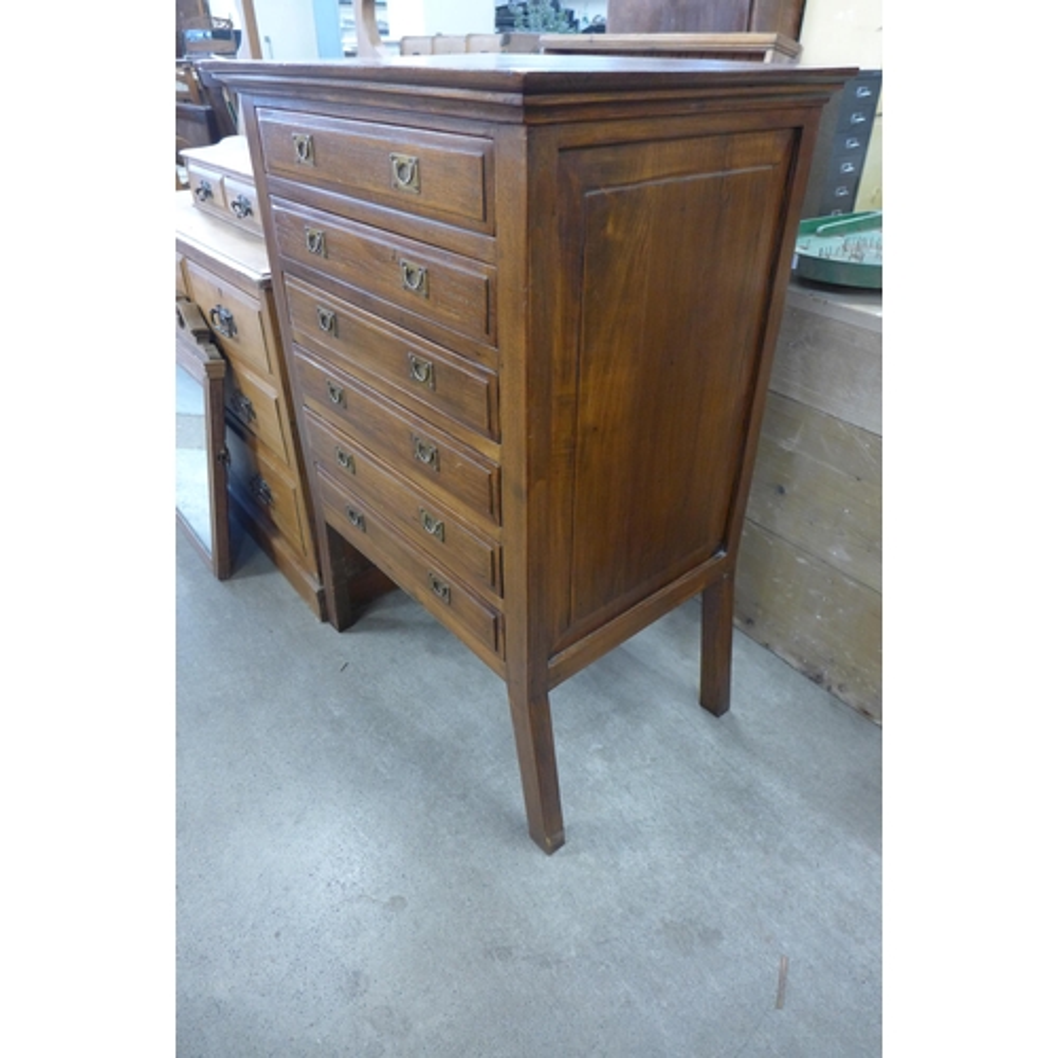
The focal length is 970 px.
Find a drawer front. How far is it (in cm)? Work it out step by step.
Pixel: (384, 163)
Endpoints: (261, 136), (489, 189)
Apparent size = sqrt((489 - 261)^2 + (189 - 136)^2) = 234 px
True size ≈ 27.7 cm
Depth = focal length * true size / apparent size = 970 * 27.7 / 234 = 114.8 cm
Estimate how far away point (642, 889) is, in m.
1.426
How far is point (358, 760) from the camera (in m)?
1.634
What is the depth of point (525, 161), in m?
0.992
